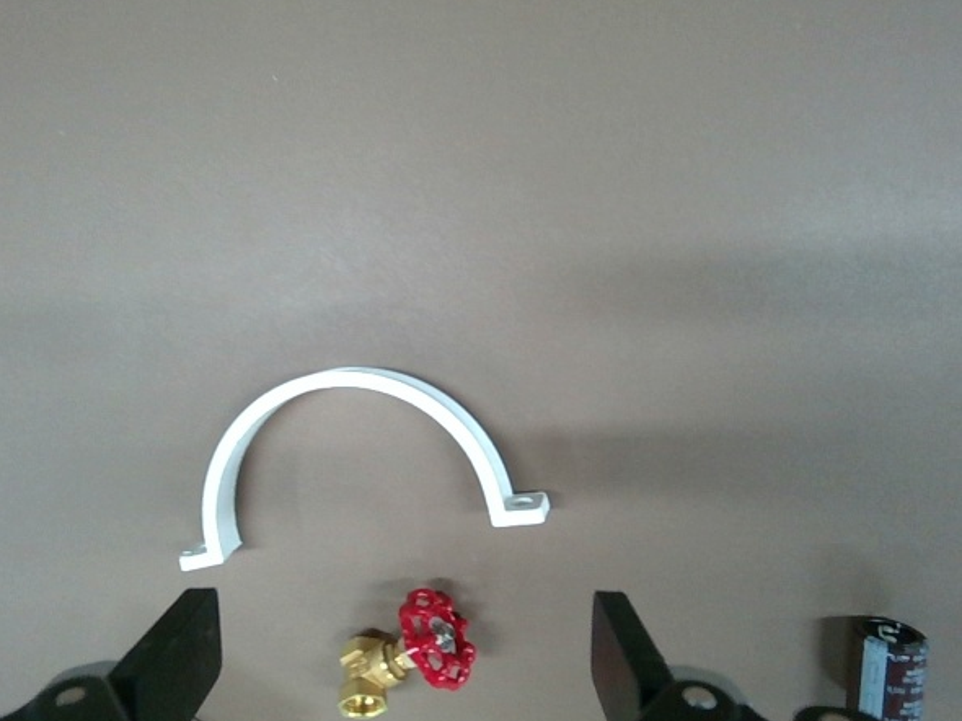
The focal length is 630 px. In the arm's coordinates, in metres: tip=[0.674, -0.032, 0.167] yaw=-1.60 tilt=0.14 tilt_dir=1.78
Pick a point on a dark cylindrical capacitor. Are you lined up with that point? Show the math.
Dark cylindrical capacitor: at (887, 682)
Where the gripper would land: (471, 464)
Error right in the picture ≈ 0.197 m
Error up in the picture ≈ -0.096 m
Picture right, in the arm's axes = (cos(yaw), sin(yaw)) = (cos(-1.60), sin(-1.60)) = (-0.029, -1.000)
Picture up, in the arm's axes = (-sin(yaw), cos(yaw)) = (1.000, -0.029)
Move = error right × picture right + error up × picture up = 0.197 × (-0.029, -1.000) + (-0.096) × (1.000, -0.029) = (-0.102, -0.194) m
Goal = tip + move = (0.674, -0.032) + (-0.102, -0.194) = (0.572, -0.226) m
Distance to move = √((-0.102)² + (-0.194)²) = 0.219 m
Lined up (within 0.02 m)? 0.219 ≥ 0.02, so no
